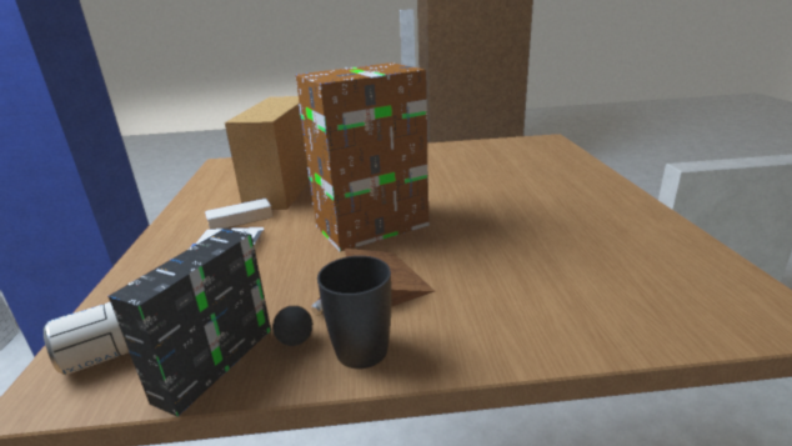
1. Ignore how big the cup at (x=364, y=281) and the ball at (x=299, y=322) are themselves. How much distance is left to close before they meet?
22 mm
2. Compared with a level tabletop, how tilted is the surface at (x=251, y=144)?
90°
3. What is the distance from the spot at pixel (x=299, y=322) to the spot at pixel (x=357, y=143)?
246 mm
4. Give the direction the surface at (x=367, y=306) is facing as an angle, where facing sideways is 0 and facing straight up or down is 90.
2°
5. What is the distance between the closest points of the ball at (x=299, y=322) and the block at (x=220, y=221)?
293 mm
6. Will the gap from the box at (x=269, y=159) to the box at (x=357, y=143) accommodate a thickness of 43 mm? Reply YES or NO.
YES
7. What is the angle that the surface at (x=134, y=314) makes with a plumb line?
1°
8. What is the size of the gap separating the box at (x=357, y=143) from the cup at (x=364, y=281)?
170 mm
